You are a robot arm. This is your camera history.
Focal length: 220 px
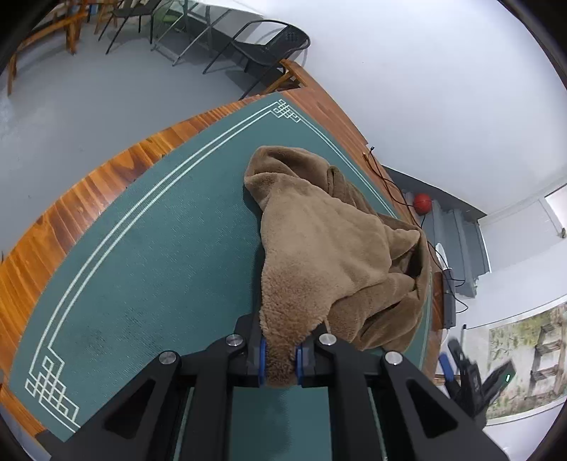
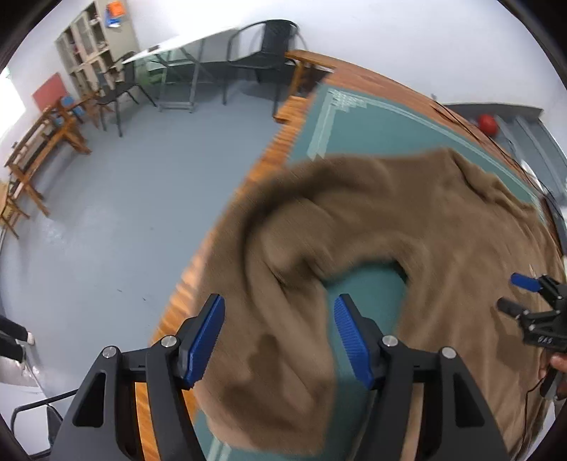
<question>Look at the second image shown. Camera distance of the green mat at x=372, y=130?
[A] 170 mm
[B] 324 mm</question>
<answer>[B]</answer>
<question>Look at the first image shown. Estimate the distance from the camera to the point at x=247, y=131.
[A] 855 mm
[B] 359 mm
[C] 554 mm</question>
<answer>[B]</answer>
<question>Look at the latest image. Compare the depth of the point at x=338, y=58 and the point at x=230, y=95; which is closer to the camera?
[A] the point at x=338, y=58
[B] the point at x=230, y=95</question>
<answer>[A]</answer>
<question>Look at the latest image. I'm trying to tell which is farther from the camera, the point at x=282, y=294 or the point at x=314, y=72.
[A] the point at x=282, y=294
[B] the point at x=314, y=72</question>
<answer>[B]</answer>
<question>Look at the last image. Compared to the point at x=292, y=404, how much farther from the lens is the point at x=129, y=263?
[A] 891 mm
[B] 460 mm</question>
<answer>[A]</answer>
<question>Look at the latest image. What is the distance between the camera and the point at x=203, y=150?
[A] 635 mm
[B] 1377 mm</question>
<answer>[B]</answer>
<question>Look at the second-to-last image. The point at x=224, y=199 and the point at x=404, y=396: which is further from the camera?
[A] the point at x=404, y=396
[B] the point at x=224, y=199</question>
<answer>[B]</answer>
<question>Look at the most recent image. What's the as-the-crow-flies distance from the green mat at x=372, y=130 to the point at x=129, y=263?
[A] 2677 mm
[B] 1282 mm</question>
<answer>[B]</answer>
